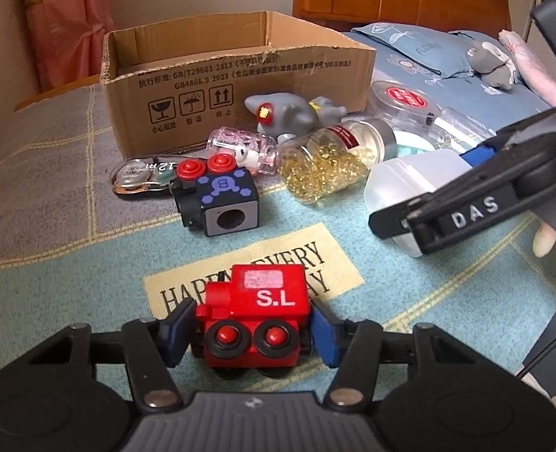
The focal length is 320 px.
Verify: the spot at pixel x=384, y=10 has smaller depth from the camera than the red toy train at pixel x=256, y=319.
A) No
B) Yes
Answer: A
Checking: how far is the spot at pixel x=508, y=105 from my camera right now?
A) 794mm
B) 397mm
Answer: A
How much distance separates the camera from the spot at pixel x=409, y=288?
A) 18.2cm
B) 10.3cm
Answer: A
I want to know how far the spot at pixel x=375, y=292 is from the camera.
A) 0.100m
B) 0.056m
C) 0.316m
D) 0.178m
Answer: D
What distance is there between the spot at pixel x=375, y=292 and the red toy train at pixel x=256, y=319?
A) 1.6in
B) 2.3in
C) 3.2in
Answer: C
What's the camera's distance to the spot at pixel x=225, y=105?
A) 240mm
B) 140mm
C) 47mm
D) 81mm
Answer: A
